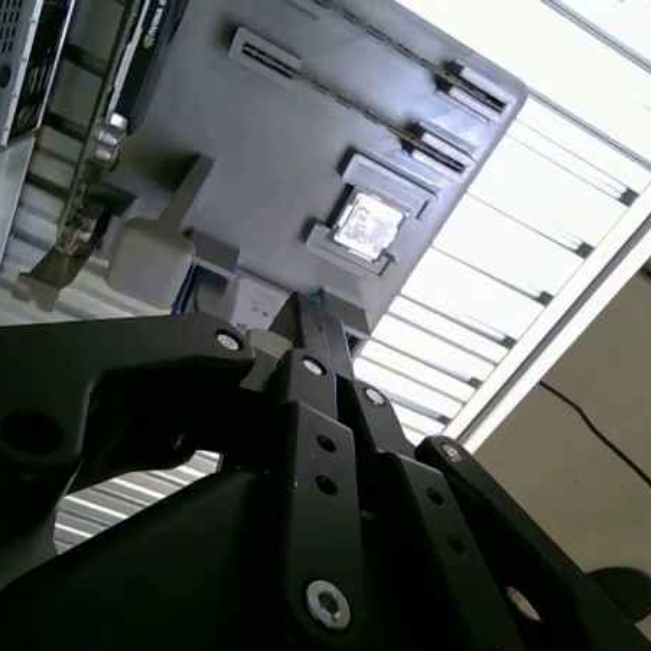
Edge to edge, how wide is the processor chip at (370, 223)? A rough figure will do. A gripper closing on the processor chip at (370, 223) needs an opening of about 3 cm.
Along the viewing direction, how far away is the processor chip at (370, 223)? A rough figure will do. From the viewpoint of this photo, the processor chip at (370, 223) is 34 cm away.
